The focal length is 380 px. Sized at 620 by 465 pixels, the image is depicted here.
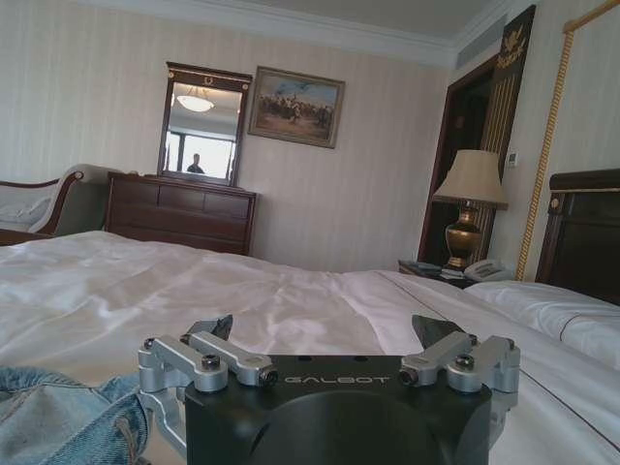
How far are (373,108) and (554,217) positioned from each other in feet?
6.902

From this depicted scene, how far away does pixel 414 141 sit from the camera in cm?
353.6

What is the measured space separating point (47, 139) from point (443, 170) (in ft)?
11.683

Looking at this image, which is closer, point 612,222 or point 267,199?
point 612,222

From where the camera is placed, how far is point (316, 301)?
3.593 ft

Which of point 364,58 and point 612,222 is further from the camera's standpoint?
point 364,58

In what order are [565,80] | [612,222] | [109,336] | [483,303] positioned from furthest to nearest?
[565,80] → [612,222] → [483,303] → [109,336]

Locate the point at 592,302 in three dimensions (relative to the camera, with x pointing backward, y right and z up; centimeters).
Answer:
(-130.6, 100.0, -23.9)

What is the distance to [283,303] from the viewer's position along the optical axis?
101.9cm

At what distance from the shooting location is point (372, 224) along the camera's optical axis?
3.594m

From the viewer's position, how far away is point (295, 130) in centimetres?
347.0

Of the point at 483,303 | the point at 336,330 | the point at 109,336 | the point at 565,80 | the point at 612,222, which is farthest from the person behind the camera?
the point at 565,80

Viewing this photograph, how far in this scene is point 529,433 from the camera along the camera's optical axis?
43.6 centimetres

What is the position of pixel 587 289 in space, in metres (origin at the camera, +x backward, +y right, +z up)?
(-1.574, 1.185, -0.231)

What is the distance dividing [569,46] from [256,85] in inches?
92.70

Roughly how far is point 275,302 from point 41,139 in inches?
134.58

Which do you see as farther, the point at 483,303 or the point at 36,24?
the point at 36,24

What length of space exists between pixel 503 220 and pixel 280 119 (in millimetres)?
2074

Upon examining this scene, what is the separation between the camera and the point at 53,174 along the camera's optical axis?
3387 mm

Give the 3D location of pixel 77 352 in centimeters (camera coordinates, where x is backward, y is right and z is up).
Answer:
(-55.9, -33.9, -17.6)

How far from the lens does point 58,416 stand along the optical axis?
13.78 inches

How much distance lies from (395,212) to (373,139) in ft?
2.359

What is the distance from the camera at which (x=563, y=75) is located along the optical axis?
6.435 feet
